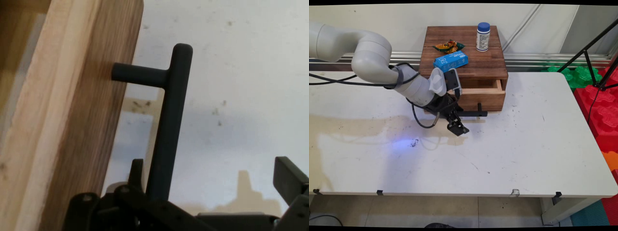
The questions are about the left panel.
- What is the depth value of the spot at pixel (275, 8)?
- roughly 0.295 m
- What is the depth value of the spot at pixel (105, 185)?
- roughly 0.259 m
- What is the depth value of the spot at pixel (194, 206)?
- roughly 0.246 m
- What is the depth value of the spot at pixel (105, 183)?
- roughly 0.259 m
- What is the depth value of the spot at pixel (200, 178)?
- roughly 0.252 m
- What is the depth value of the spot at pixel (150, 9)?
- roughly 0.309 m
